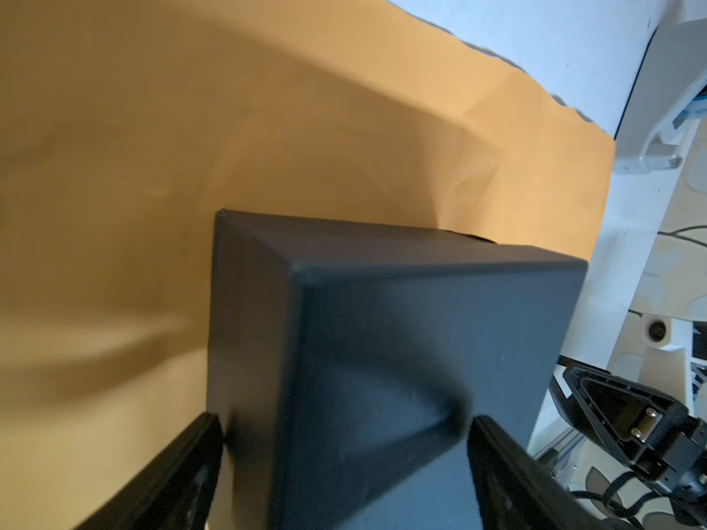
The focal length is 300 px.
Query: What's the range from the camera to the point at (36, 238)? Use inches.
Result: roughly 3.2 in
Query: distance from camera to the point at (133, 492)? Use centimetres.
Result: roughly 6.3 cm
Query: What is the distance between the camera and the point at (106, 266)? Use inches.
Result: roughly 3.6 in
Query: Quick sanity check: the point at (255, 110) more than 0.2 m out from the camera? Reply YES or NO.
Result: NO
